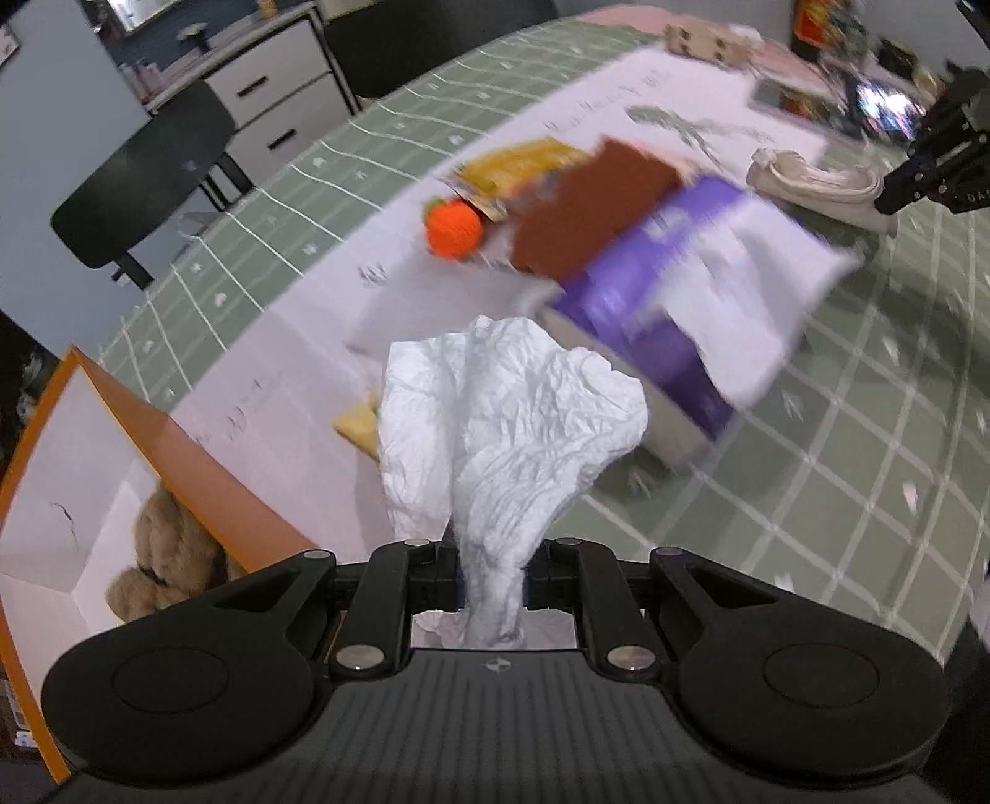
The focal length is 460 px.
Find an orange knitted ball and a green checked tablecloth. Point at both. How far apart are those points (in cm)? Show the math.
Orange knitted ball: pixel (455, 232), depth ~ 30.4 cm
Green checked tablecloth: pixel (835, 464), depth ~ 21.3 cm
Gap in the image plane ~ 27.2 cm
Depth gap = 30.4 - 21.3 = 9.1 cm
Straight-line distance = sqrt(gap in the image plane**2 + depth gap**2) = sqrt(27.2**2 + 9.1**2) = 28.7 cm
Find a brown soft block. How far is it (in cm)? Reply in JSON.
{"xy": [591, 216], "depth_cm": 26.3}
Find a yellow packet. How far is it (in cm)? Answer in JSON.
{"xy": [520, 167], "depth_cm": 31.6}
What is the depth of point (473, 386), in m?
0.15
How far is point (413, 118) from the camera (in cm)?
46.0
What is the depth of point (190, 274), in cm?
41.6
